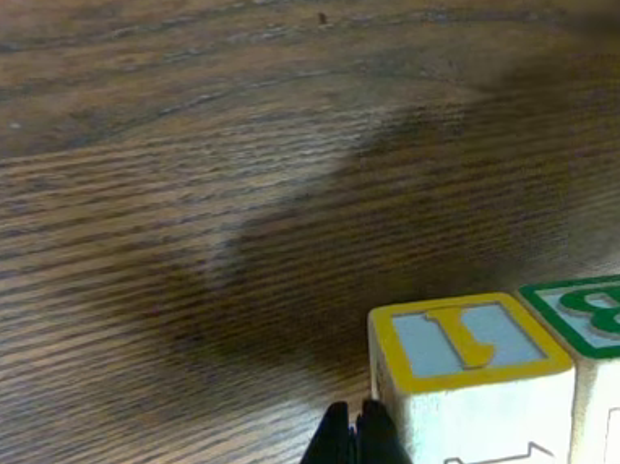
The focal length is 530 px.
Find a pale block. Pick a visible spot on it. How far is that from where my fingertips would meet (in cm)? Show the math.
Where the fingertips would meet: at (356, 429), depth ≈ 9.5 cm
Pale block: at (469, 364), depth ≈ 8.7 cm
Forward = object depth - fingertip depth = 8.7 - 9.5 = -0.8 cm
Right of the fingertips ≈ 1.9 cm
Down from the fingertips ≈ -1.4 cm
Total distance = √(forward² + right² + down²) = √((-0.8)² + 1.9² + (-1.4)²) = 2.5 cm
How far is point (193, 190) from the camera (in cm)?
8.4
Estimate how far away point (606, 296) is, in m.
0.107
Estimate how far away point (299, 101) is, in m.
0.088
